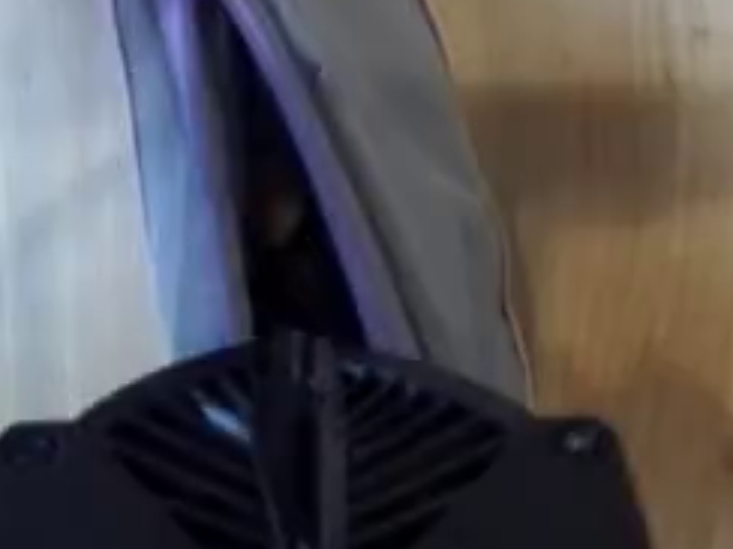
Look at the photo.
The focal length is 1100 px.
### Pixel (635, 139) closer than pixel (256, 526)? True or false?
False.

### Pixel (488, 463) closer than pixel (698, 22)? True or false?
True.

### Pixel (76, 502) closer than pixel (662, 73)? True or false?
True.

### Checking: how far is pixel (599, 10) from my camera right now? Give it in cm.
30.2 cm.

